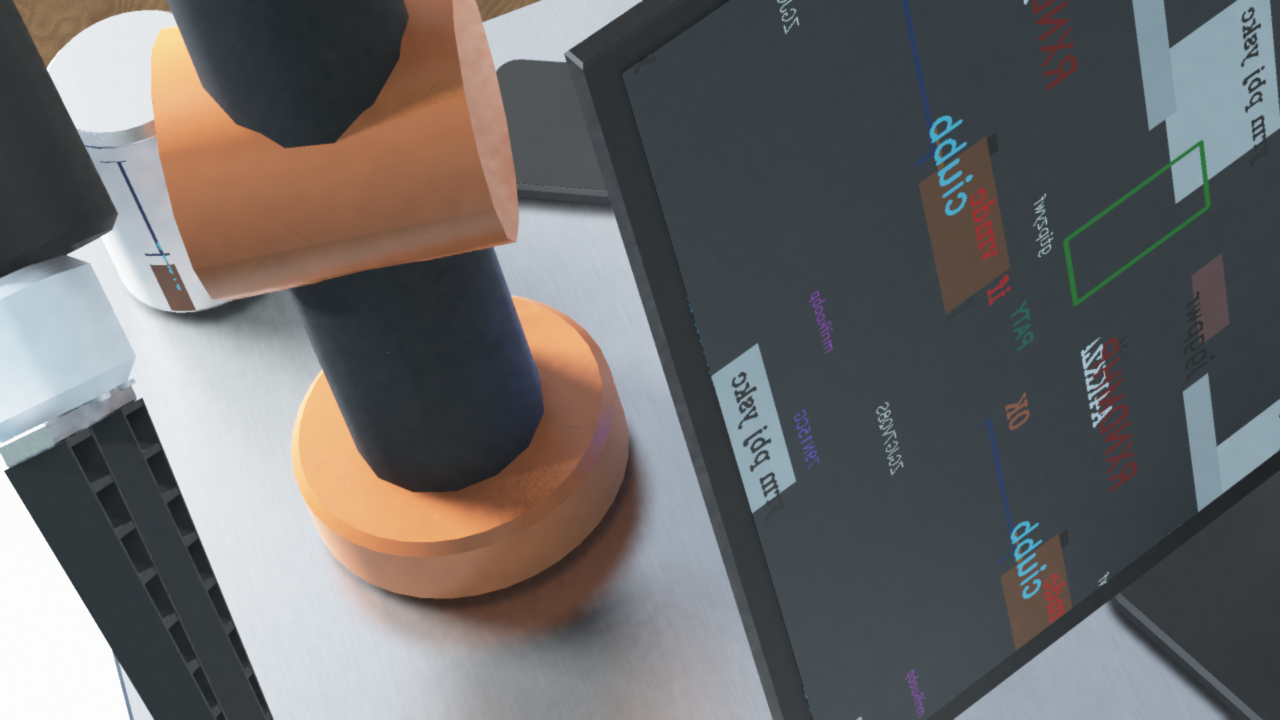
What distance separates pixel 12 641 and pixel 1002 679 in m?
1.28

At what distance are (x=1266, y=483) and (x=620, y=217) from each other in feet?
1.52

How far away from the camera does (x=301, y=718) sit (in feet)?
4.17

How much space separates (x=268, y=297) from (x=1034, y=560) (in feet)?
1.52

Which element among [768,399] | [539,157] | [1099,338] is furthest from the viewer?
[539,157]

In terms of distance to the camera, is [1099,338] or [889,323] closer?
[889,323]

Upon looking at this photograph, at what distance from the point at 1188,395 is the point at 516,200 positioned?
277 millimetres

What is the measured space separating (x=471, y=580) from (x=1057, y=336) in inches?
14.17

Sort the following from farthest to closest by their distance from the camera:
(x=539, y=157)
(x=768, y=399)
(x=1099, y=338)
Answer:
(x=539, y=157), (x=1099, y=338), (x=768, y=399)

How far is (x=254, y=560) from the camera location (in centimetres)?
132.4

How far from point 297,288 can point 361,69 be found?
113 millimetres

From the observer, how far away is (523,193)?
141.2 cm

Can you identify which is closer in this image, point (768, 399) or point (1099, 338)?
point (768, 399)

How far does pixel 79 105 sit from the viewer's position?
1344 millimetres

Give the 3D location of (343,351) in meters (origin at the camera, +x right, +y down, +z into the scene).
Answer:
(-0.106, -0.003, 1.224)

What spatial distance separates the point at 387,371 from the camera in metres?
1.23

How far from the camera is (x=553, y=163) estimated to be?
55.66 inches

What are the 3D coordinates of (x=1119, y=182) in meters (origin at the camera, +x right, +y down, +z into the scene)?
(0.134, -0.050, 0.957)

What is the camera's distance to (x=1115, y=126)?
0.94 metres

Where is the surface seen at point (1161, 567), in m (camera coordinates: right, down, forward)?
(0.187, 0.074, 1.225)

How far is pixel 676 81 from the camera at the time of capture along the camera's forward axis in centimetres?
82.1

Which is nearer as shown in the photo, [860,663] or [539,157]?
[860,663]

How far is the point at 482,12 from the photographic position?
1961mm
